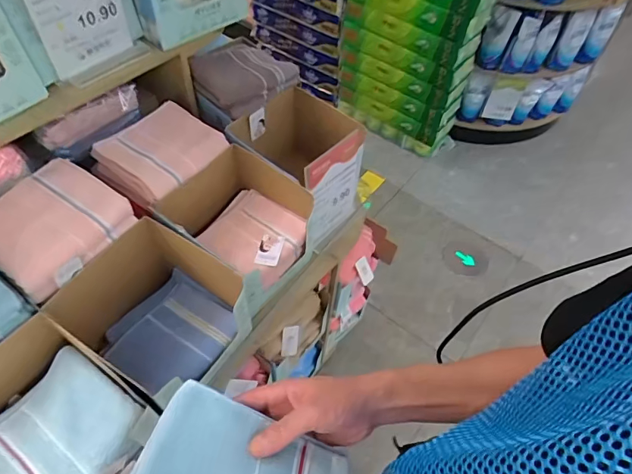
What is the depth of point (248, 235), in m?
0.783
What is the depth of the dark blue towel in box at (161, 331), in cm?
72.3
